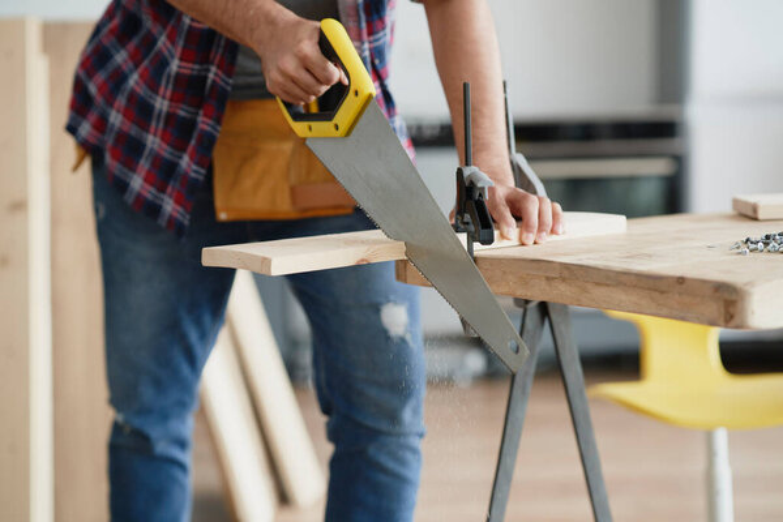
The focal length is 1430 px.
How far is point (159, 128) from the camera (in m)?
2.12
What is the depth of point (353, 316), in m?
2.06
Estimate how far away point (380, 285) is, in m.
2.05
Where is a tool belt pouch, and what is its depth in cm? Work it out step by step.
Position in the image: (269, 168)
Opposite edges: (221, 129), (338, 214)
Size in the image = sqrt((338 - 221)^2 + (214 - 129)^2) = 145 px
True size ≈ 21.5 cm
Depth = focal length * true size / size in the image = 1430 * 21.5 / 145 = 212.0 cm
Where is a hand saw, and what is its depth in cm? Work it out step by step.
Position in the image: (396, 193)
Opposite edges: (322, 21), (516, 371)
Size in the image = sqrt((516 - 322)^2 + (371 - 21)^2) = 400 px
True size ≈ 46.9 cm
Depth = focal length * true size / size in the image = 1430 * 46.9 / 400 = 167.7 cm
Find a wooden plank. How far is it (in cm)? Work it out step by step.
Position in the image: (366, 248)
Opposite edges: (201, 260), (624, 225)
Size in the image = sqrt((624 - 201)^2 + (260 - 225)^2) = 424 px
True size ≈ 49.7 cm
Depth = focal length * true size / size in the image = 1430 * 49.7 / 424 = 167.6 cm
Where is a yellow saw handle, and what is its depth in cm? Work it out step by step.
Position in the image: (337, 95)
Opposite edges: (320, 137), (345, 29)
Size in the image = sqrt((345 - 320)^2 + (137 - 29)^2) = 111 px
True size ≈ 12.9 cm
Depth = focal length * true size / size in the image = 1430 * 12.9 / 111 = 166.2 cm
